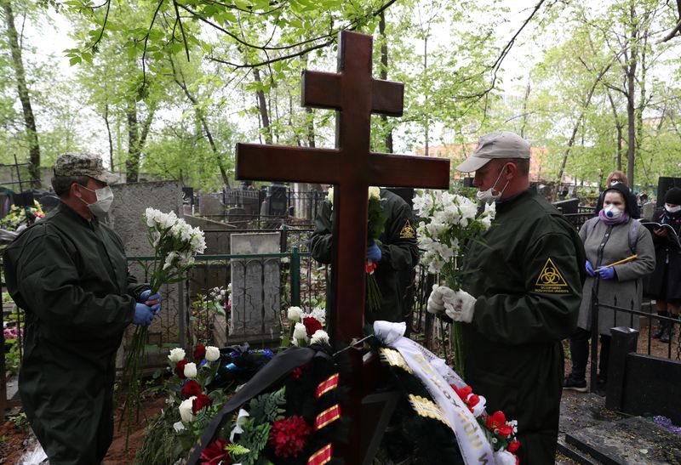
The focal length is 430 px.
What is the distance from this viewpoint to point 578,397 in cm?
439

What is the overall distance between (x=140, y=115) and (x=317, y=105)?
23.1 metres

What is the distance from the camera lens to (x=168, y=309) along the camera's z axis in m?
4.93

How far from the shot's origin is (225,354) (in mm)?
2115

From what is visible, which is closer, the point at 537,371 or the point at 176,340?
the point at 537,371

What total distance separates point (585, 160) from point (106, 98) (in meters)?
22.7

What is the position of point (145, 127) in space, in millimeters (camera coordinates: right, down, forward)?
(-9644, -5211, 21266)

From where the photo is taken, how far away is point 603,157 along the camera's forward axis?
71.5 ft

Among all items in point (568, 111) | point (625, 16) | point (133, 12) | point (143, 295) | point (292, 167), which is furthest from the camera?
point (568, 111)

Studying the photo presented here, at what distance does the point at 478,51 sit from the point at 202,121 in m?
12.3

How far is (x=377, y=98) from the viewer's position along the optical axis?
153cm

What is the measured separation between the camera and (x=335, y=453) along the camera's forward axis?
4.35ft

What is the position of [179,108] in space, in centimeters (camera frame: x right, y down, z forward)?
(-847, -652, 2261)

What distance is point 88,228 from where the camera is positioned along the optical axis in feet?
8.72

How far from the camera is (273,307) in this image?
5.32m

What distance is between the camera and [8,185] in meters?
20.7

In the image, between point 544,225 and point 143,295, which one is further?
point 143,295

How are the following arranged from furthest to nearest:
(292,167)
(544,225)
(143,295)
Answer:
1. (143,295)
2. (544,225)
3. (292,167)

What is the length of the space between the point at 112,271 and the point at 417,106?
1103 centimetres

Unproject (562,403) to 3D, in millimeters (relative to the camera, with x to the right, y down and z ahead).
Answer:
(2099, 1620, 4078)

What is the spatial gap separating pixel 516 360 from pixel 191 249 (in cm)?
212

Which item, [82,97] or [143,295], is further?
[82,97]

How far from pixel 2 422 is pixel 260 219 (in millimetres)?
10690
